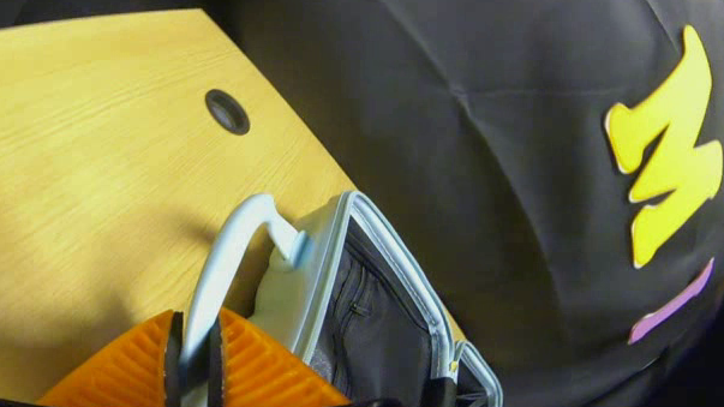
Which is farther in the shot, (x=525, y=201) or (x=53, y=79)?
(x=525, y=201)

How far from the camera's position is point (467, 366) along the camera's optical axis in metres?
0.384

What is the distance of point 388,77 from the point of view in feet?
1.309

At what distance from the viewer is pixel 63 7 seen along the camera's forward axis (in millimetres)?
327

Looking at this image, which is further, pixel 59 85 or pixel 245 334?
pixel 59 85

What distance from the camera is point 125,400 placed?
2.77 inches

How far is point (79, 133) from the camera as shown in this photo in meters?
0.161

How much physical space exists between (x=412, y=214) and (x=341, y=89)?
20.0 cm

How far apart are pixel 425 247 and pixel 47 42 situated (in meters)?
0.500

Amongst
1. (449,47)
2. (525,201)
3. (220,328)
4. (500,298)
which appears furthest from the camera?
(500,298)

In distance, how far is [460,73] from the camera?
39.1 centimetres

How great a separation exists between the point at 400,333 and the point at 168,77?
29.3cm

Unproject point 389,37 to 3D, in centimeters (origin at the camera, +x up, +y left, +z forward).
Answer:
(19.2, -4.2, 37.3)

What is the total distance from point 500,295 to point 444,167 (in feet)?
0.891

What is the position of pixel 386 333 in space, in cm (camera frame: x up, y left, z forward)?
(-10.9, -2.6, 27.6)

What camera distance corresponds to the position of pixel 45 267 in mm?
120

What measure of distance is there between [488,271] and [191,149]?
1.513ft

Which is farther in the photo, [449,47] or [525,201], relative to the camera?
[525,201]

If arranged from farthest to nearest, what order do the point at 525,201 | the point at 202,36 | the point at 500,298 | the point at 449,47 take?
the point at 500,298 > the point at 525,201 > the point at 449,47 > the point at 202,36

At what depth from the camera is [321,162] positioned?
0.410 metres

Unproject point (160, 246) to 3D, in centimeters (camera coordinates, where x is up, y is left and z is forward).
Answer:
(-2.9, 10.6, 18.4)

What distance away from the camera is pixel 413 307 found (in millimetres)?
315

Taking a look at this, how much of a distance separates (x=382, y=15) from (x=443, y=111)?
0.135 meters
